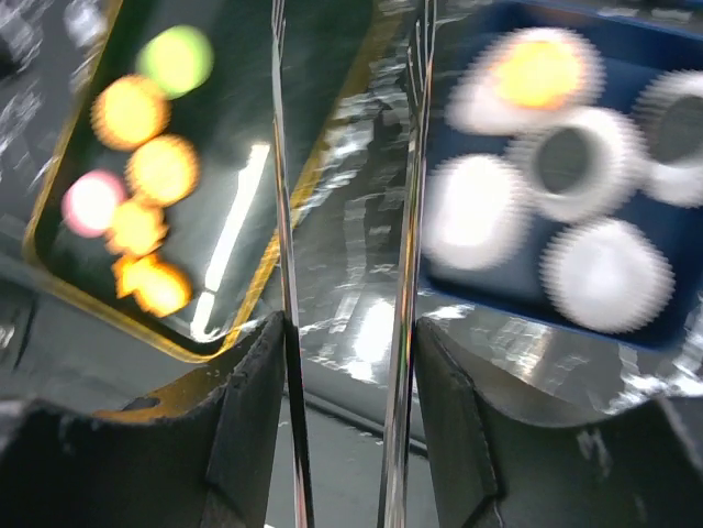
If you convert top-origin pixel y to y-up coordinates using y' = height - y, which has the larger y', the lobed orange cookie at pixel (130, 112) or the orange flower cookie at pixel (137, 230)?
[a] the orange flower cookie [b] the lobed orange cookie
[b] the lobed orange cookie

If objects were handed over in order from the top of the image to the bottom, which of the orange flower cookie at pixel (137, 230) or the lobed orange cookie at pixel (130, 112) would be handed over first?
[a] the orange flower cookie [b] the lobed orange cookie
[b] the lobed orange cookie

